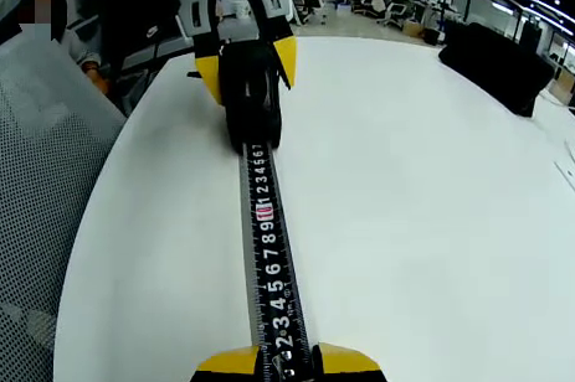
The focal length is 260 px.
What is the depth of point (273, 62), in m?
0.178
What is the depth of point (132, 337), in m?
0.129
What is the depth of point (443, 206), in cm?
17.8
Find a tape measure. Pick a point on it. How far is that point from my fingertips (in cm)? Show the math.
Where the fingertips would meet: pixel (288, 344), depth ≈ 12.5 cm
Tape measure: pixel (275, 304), depth ≈ 12.9 cm
Ahead = object depth - fingertip depth = 12.9 - 12.5 = 0.4 cm
Right of the fingertips ≈ -0.7 cm
Down from the fingertips ≈ -2.1 cm
Distance = √(ahead² + right² + down²) = √(0.4² + (-0.7)² + (-2.1)²) = 2.2 cm
